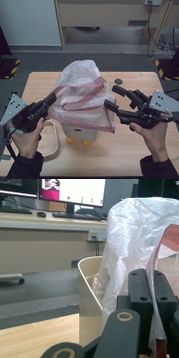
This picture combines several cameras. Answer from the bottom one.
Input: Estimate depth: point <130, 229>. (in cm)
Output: Estimated at 16.2 centimetres.
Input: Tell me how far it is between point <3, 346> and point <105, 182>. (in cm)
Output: Somewhere around 176.3 centimetres.
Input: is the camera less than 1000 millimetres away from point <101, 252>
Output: No
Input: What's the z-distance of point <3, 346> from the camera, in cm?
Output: Estimated at 49.7 centimetres.
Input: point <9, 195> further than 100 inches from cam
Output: No
